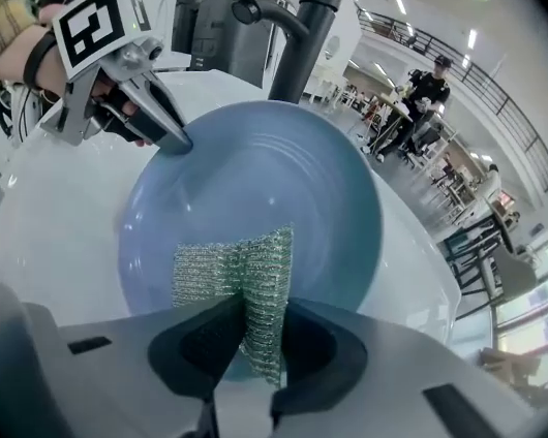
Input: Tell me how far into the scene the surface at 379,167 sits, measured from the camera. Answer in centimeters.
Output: Close to 172.2 cm.
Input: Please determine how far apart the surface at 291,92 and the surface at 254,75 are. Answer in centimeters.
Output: They're about 113.6 cm apart.
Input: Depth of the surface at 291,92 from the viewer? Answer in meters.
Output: Around 0.154 m.
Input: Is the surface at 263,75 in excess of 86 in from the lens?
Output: nope
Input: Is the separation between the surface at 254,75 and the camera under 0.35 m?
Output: nope
